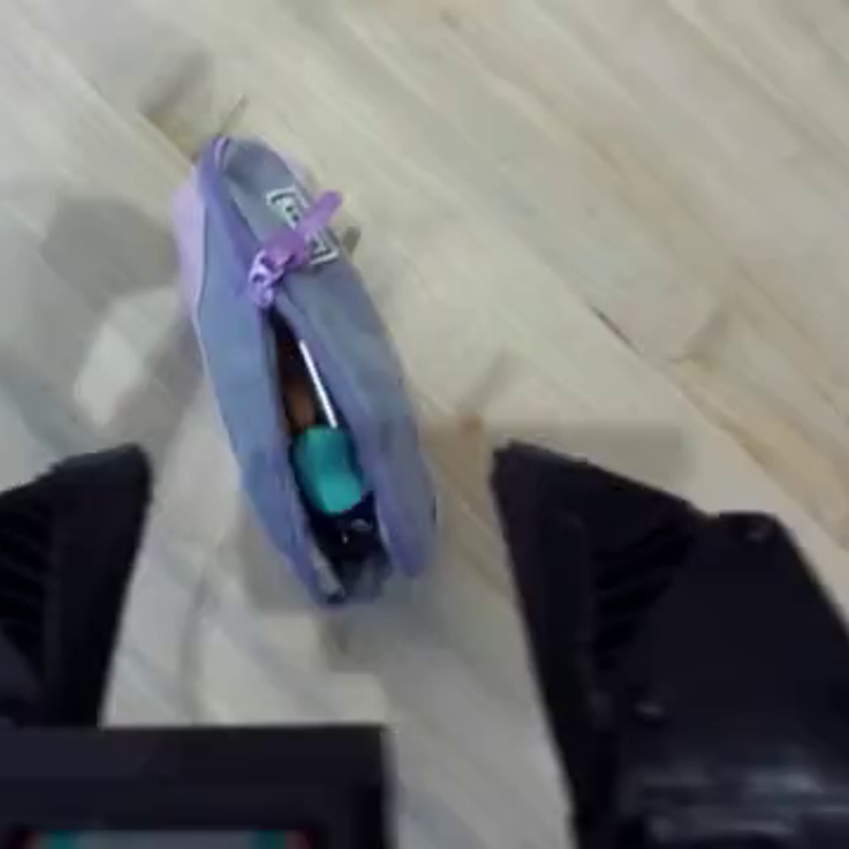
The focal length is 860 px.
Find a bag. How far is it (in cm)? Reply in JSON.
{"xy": [260, 354], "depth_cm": 35.2}
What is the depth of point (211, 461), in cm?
44.3
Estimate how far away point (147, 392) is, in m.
0.45
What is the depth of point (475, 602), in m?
0.43
